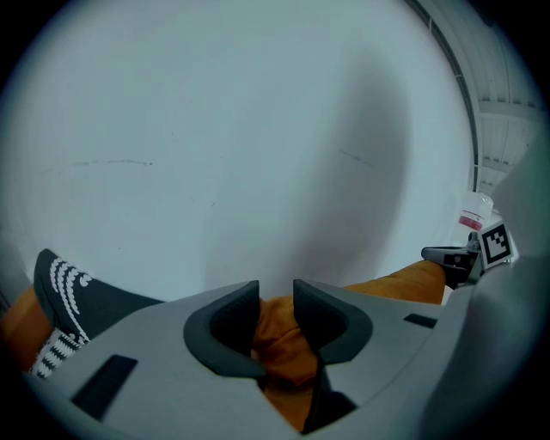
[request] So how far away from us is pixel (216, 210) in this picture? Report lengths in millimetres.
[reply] Pixel (216, 210) sits about 177 mm away.
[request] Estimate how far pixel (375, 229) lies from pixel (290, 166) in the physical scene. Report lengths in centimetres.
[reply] It's about 27 cm.
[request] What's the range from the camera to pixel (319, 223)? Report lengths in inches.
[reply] The depth is 9 in.
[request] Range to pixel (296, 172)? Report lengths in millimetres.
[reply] It's 185 mm away.
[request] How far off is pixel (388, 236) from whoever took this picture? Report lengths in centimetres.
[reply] That's 30 cm.
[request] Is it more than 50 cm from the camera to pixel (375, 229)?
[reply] no
